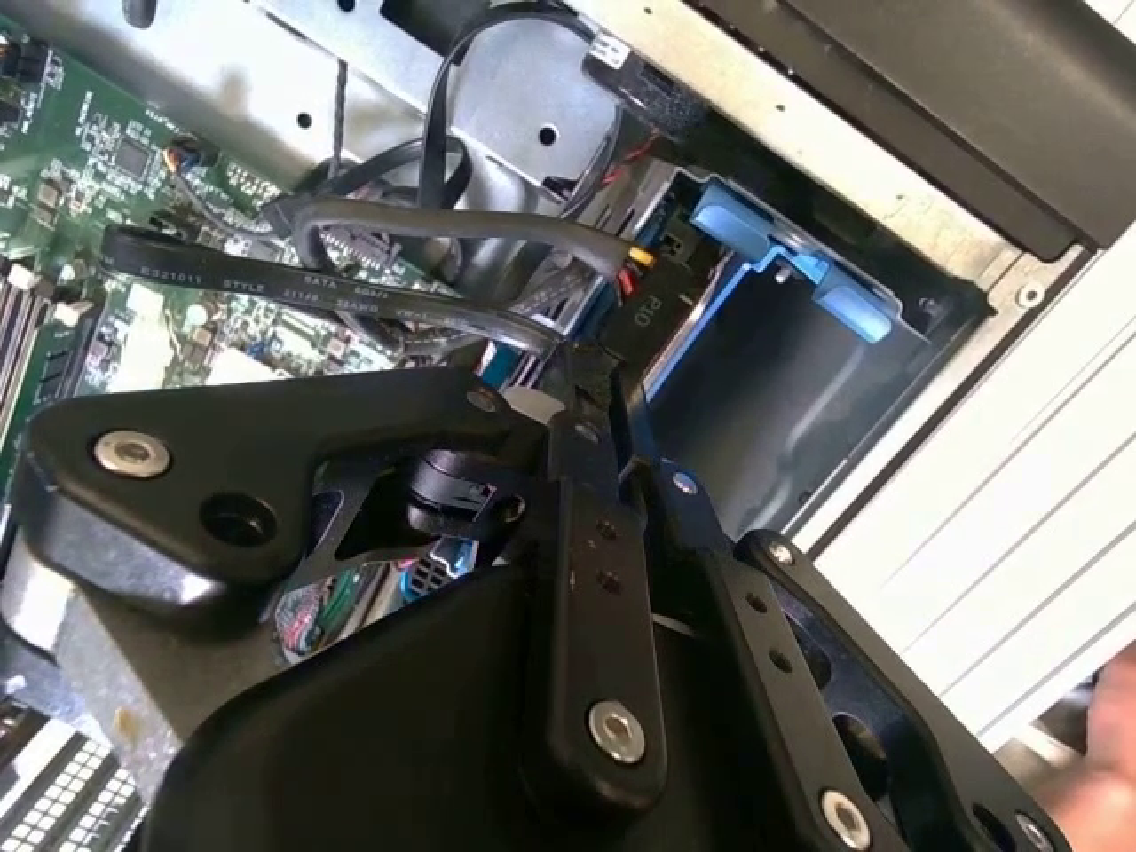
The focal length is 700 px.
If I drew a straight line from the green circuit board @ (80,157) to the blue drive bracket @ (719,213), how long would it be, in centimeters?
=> 26.8 centimeters.
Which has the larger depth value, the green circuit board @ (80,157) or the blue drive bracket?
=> The green circuit board.
